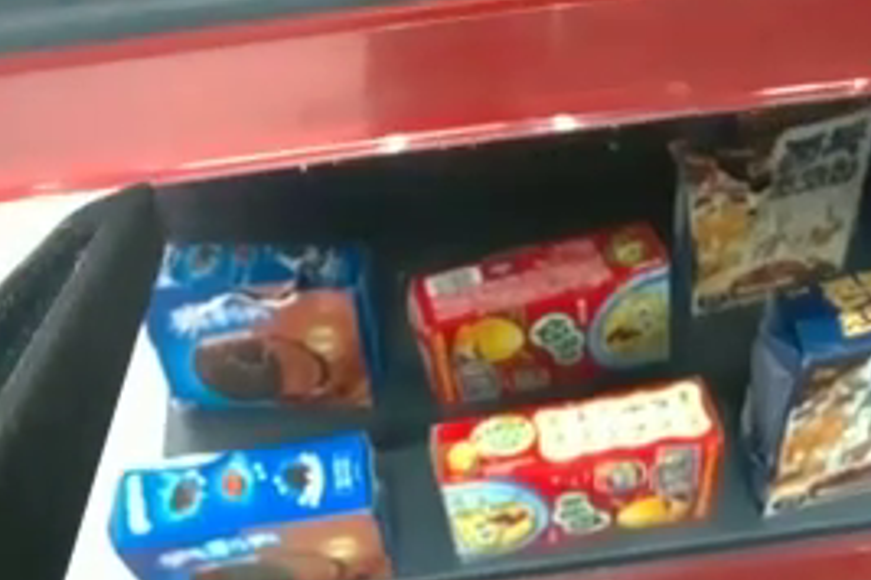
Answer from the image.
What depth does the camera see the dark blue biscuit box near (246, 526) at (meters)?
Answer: 0.534 m or so.
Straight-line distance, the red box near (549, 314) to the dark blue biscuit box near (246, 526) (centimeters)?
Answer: I get 20.8 cm.
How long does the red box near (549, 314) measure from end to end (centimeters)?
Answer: Roughly 15.0 cm.
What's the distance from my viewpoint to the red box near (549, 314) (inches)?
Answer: The camera is 24.4 in from the red box near (549, 314).
